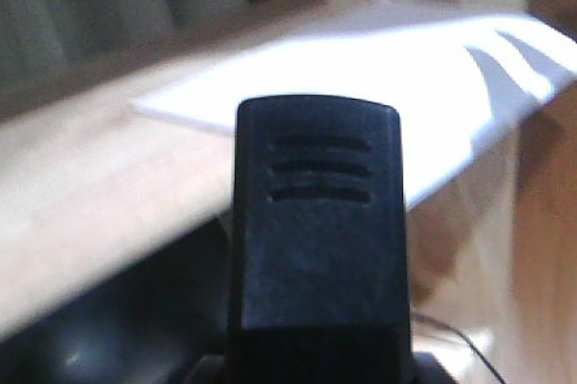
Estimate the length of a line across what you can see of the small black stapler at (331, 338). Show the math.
Real size ≈ 2.7 cm
Edges: (229, 333), (409, 342)
Size in pixels = √((409 − 229)² + (342 − 333)²) = 180 px
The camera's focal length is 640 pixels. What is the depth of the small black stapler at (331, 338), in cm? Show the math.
Distance from the camera = focal length × real size ÷ size in pixels = 640 × 2.7 ÷ 180 = 9.6 cm
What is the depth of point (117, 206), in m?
0.303
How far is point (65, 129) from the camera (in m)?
0.405
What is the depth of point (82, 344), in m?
0.611
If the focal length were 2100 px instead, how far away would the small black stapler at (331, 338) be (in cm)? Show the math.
Distance from the camera = focal length × real size ÷ size in pixels = 2100 × 2.7 ÷ 180 = 31.5 cm
